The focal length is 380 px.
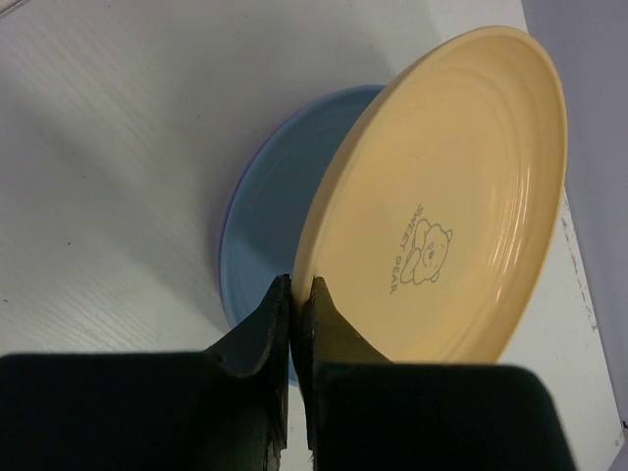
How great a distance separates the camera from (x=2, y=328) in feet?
0.594

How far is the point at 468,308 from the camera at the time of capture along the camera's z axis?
0.232 metres

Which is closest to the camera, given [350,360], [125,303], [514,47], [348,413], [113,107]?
[348,413]

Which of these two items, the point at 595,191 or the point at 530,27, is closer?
the point at 530,27

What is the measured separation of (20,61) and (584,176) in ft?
1.672

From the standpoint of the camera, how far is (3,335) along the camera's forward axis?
7.16 inches

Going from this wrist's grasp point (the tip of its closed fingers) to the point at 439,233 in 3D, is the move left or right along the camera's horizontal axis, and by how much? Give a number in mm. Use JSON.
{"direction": "right", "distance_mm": 69}

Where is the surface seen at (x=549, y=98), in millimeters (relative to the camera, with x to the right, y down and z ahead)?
(113, -70, 188)

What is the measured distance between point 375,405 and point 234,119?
20.8 cm

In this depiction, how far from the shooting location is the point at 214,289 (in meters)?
0.233

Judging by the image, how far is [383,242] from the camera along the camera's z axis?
0.552ft

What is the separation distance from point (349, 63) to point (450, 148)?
0.341ft

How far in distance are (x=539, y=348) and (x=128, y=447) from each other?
561 mm

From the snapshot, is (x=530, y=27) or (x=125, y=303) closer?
(x=125, y=303)

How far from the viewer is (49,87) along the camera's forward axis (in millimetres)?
169

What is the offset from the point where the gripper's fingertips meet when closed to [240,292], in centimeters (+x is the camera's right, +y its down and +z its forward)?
(-3.9, 0.8, 8.0)

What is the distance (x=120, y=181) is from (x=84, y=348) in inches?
3.62

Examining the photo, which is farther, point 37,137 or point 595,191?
point 595,191

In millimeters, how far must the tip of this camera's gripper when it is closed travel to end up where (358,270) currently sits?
30

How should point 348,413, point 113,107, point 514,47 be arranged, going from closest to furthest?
point 348,413, point 514,47, point 113,107

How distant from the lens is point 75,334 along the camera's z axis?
0.198m

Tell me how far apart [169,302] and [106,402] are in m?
0.203

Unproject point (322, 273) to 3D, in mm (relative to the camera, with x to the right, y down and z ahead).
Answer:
(1, 13, 144)

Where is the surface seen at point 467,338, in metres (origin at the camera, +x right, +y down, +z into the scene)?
(0.090, 0.061, 0.234)

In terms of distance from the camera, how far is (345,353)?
77 millimetres

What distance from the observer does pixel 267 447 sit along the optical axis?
73mm

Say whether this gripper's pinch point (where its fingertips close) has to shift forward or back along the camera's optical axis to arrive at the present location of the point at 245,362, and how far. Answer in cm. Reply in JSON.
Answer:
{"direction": "back", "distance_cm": 7.7}
